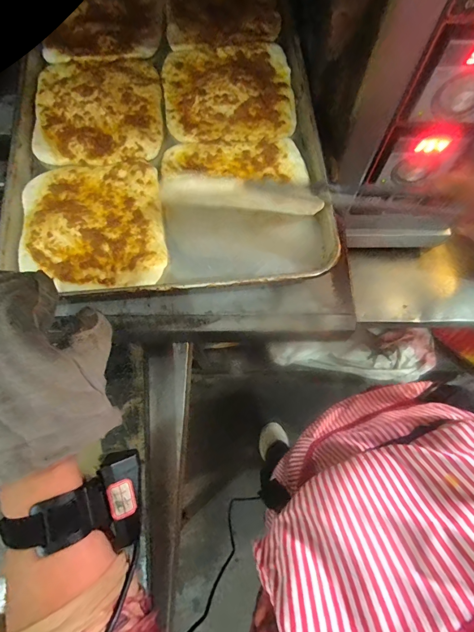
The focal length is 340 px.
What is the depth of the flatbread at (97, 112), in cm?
47.8
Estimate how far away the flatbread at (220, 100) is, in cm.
47.6
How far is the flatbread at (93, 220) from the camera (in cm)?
43.0
